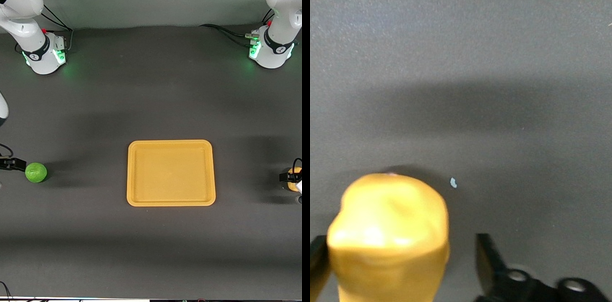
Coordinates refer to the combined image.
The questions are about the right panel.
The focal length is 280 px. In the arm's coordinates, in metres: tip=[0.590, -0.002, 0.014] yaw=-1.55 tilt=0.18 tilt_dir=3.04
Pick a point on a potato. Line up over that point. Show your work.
Potato: pixel (389, 244)
Spot straight below the gripper: (404, 255)
Gap right in the picture ≈ -0.002 m
Gap up in the picture ≈ 0.032 m
Picture right, in the arm's axes = (cos(yaw), sin(yaw)) = (cos(-1.55), sin(-1.55)) = (0.021, -1.000)
Picture up, in the arm's axes = (-sin(yaw), cos(yaw)) = (1.000, 0.021)
Move = gap right * picture right + gap up * picture up = -0.002 * (0.021, -1.000) + 0.032 * (1.000, 0.021) = (0.032, 0.003) m
Target = tip + move = (0.590, -0.002) + (0.032, 0.003) = (0.622, 0.001) m
Length of the move = sqrt(0.032^2 + 0.003^2) = 0.032 m
Already lined up (within 0.02 m)? 0.032 >= 0.02, so no
